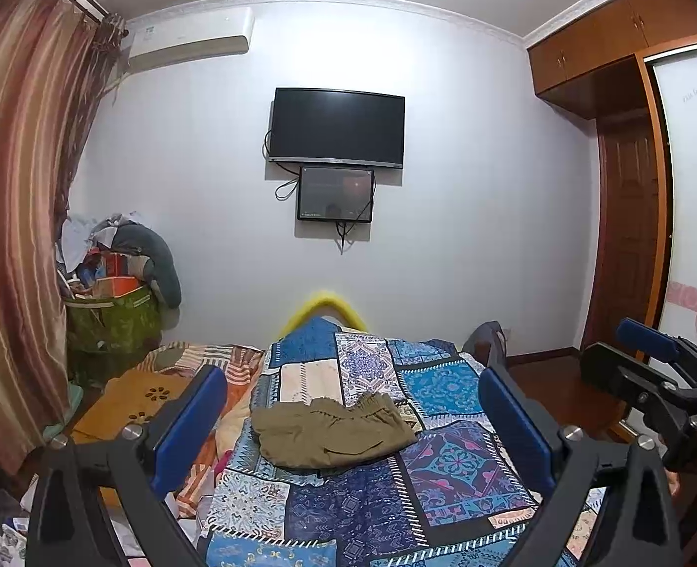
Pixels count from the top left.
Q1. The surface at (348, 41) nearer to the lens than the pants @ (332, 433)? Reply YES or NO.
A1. NO

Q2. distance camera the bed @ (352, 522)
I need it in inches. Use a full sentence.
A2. The camera is separated from the bed @ (352, 522) by 14.1 inches.

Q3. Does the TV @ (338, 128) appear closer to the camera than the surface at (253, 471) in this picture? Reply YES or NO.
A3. NO

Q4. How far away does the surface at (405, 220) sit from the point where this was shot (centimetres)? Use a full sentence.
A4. The range from the camera to the surface at (405, 220) is 170.9 centimetres.

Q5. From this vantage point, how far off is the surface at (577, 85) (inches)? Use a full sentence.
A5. From the lens, the surface at (577, 85) is about 49.3 inches away.

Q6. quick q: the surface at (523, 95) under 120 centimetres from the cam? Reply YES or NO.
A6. NO

